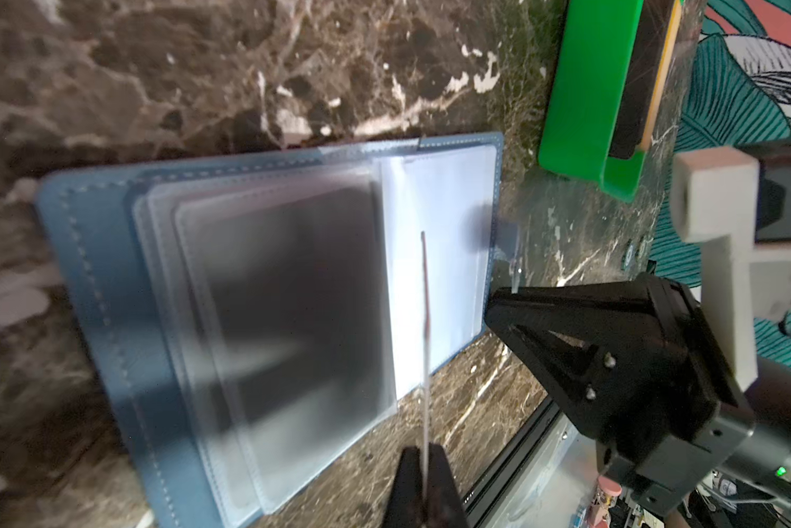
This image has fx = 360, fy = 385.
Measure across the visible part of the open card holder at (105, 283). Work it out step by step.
Actual size ≈ 10.3 cm
Edges: (267, 152), (299, 492)
Size in pixels = √((299 − 267)² + (492 − 152)²) = 342 px
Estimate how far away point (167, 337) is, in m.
0.082
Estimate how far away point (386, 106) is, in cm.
12.2
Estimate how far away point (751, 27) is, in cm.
53.3
